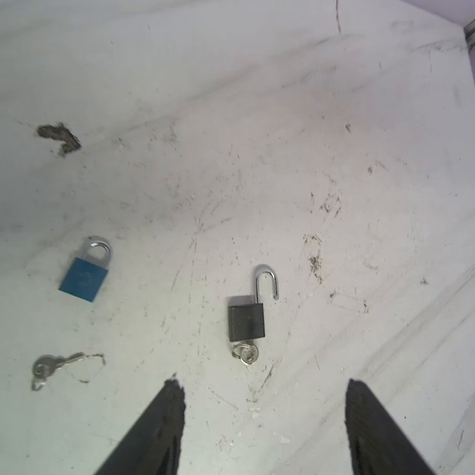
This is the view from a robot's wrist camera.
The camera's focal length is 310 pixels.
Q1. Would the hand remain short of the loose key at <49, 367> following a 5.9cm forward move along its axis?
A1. yes

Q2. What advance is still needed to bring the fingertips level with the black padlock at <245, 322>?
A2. 0.145m

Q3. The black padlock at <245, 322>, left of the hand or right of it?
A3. left

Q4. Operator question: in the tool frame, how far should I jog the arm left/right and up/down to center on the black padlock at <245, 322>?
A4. 0.018m to the left; 0.106m down

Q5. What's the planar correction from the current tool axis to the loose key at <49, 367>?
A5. 0.154m to the left; 0.096m down

